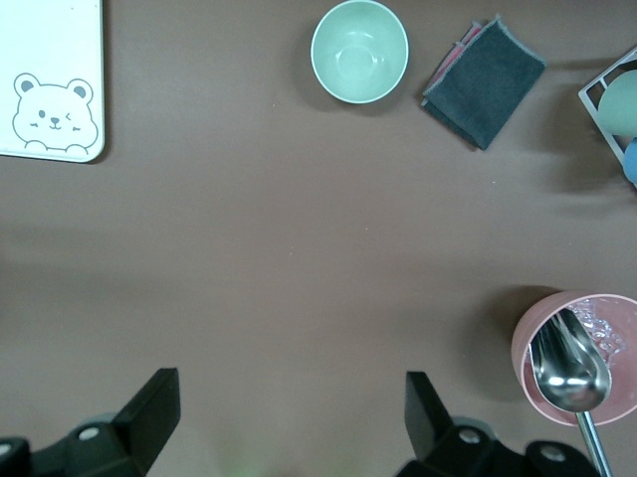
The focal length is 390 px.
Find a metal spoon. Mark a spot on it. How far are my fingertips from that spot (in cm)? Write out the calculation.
Where the fingertips would meet: pixel (295, 380), depth ~ 16.4 cm
Metal spoon: pixel (569, 371), depth ~ 53.5 cm
Ahead = object depth - fingertip depth = 53.5 - 16.4 = 37.1 cm
Right of the fingertips ~ 35.9 cm
Down from the fingertips ~ 12.4 cm
Straight-line distance = sqrt(ahead**2 + right**2 + down**2) = sqrt(37.1**2 + 35.9**2 + 12.4**2) = 53.1 cm
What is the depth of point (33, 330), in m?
0.588
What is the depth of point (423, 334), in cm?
59.3
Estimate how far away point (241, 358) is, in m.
0.599
